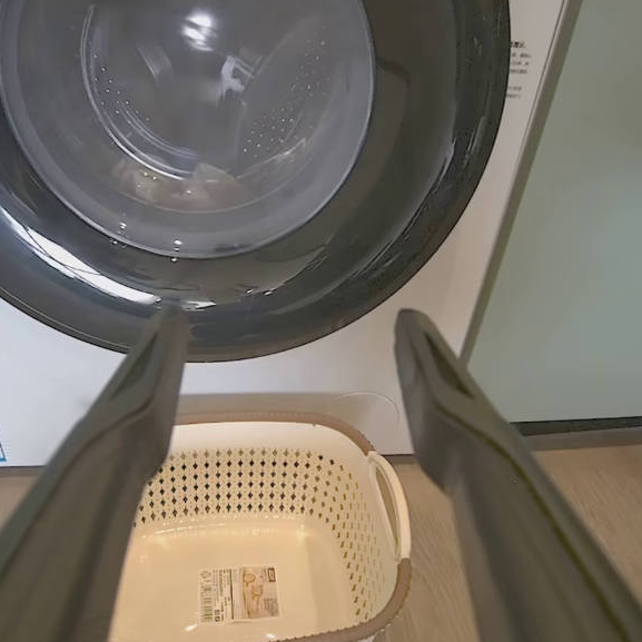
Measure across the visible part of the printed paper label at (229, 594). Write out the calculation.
True size ~ 7.6 cm
Opposite edges: (200, 596), (277, 592)
Apparent size = sqrt((277 - 200)**2 + (596 - 592)**2) = 77 px
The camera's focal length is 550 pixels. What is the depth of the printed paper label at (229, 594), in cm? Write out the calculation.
Distance from the camera = focal length * true size / apparent size = 550 * 7.6 / 77 = 54.3 cm
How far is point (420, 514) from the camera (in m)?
0.646
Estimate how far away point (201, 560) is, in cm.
56.4
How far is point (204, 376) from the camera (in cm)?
57.6
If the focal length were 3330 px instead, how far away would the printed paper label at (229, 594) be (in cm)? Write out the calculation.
Distance from the camera = focal length * true size / apparent size = 3330 * 7.6 / 77 = 328.7 cm
